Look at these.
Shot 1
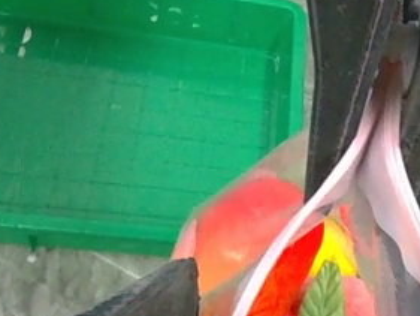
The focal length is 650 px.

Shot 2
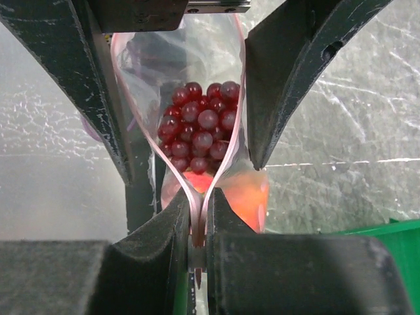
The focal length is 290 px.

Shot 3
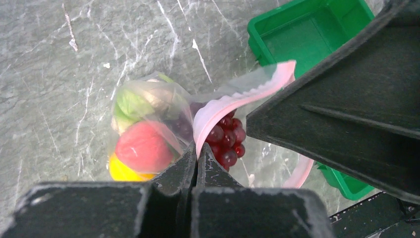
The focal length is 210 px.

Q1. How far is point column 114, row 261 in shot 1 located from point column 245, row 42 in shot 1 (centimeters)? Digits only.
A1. 24.0

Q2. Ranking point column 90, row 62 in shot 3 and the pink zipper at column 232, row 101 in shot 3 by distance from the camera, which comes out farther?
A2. point column 90, row 62 in shot 3

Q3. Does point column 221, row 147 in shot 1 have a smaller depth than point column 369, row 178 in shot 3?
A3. nope

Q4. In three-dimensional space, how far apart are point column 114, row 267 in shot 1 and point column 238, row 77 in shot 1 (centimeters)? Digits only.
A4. 21.3

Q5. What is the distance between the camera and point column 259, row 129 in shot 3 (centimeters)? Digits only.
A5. 11.7

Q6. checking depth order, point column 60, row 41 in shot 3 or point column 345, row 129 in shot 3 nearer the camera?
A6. point column 345, row 129 in shot 3

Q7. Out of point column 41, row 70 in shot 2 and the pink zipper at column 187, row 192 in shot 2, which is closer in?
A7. pink zipper at column 187, row 192 in shot 2

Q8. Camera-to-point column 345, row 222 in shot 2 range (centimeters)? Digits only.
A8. 49.7

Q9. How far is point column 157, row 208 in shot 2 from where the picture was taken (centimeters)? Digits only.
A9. 51.3

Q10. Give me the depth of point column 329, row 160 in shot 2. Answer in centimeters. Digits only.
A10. 50.0

